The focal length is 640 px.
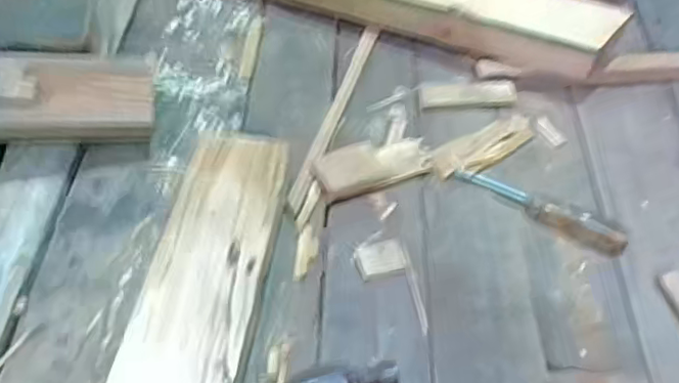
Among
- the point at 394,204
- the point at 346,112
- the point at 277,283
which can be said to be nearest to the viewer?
the point at 277,283

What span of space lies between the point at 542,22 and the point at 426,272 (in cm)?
38.6

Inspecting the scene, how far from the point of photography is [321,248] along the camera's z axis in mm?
666

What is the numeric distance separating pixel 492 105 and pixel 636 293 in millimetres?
294

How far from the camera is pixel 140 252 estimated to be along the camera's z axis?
65.2 centimetres

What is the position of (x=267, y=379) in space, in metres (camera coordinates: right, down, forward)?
(-0.065, 0.170, 0.581)

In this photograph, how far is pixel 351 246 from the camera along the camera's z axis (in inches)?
26.45

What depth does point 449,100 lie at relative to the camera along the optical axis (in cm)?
82.2

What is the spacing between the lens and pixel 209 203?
62.6cm

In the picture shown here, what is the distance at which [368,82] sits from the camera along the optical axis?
827 mm

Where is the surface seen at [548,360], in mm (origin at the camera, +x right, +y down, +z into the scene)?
(199, 161, 609)

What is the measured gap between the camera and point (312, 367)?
58.5cm

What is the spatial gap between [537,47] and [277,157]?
39.7 centimetres

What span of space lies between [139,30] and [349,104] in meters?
0.30

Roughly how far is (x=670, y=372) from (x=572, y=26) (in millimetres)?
439

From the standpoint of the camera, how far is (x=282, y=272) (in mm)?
645

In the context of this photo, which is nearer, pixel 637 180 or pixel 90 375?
pixel 90 375

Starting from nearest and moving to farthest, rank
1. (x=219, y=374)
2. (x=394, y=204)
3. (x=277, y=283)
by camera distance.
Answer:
(x=219, y=374) < (x=277, y=283) < (x=394, y=204)

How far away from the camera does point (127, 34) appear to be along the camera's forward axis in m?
0.84

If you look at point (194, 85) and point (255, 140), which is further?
point (194, 85)

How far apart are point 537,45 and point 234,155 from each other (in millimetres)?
436

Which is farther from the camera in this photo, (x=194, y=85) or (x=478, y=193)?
(x=194, y=85)

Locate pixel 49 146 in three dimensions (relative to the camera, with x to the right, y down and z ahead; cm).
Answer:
(-32.9, -5.0, 72.6)
